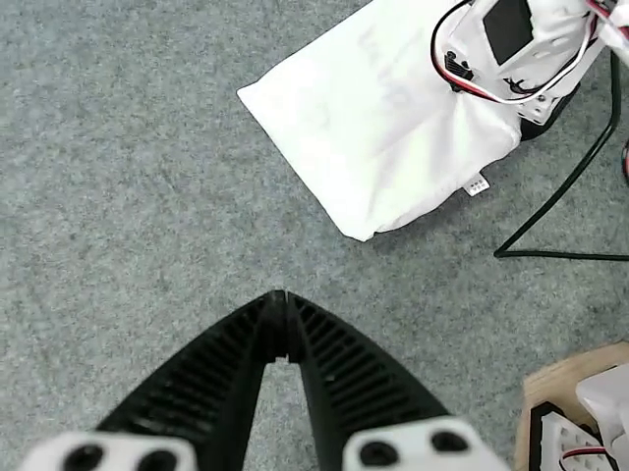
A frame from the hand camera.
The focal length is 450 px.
what is distance of the spot at pixel (505, 433) to the camera
Roughly 29.8 cm.
Where along the depth axis is the spot at pixel (284, 66), counting from the camera?
Roughly 33.5 cm.
Give the depth of the spot at pixel (103, 26) relative to the camera.
Roughly 34.3 cm.
I'd like the distance from the camera to the spot at pixel (339, 26).
Roughly 33.7 cm.
How far back from the lens is the spot at pixel (323, 127)?
Roughly 32.9 cm.
